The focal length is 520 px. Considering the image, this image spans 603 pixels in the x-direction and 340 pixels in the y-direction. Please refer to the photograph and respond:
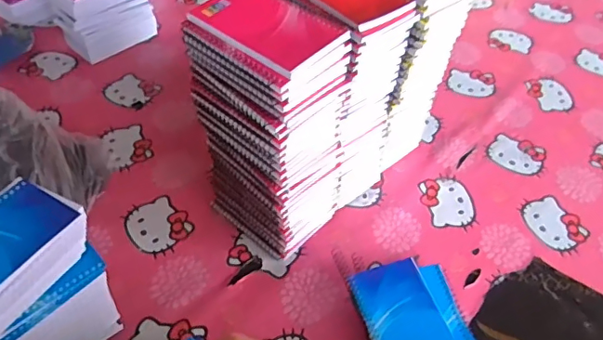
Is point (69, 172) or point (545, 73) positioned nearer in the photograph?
point (69, 172)

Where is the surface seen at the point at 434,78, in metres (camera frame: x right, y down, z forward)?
(0.170, -0.117, 0.661)

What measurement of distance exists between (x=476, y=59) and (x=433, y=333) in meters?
0.571

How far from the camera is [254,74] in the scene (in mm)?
452

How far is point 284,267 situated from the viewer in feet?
2.112

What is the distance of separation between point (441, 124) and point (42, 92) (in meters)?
0.640

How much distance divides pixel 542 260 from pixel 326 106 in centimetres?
36.5

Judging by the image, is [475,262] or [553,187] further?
[553,187]

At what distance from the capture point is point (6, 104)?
62.6 cm

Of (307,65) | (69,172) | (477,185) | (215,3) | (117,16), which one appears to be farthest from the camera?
(117,16)

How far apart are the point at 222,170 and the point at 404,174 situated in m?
0.269

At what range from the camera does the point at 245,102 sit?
1.597ft

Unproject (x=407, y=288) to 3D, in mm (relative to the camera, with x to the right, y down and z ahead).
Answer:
(119, 133, 588)

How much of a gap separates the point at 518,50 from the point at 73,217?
845 millimetres

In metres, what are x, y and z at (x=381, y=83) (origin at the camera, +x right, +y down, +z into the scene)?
(0.091, -0.099, 0.590)

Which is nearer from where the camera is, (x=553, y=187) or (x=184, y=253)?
(x=184, y=253)

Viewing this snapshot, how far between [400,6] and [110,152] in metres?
0.469

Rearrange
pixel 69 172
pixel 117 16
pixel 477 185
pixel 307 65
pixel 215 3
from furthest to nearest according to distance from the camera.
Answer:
1. pixel 117 16
2. pixel 477 185
3. pixel 69 172
4. pixel 215 3
5. pixel 307 65

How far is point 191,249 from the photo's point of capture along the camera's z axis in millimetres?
658

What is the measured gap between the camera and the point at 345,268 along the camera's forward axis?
60.9 cm

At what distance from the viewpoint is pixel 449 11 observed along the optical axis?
1.849 ft

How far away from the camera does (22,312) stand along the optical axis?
474 millimetres

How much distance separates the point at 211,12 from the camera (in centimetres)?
49.1
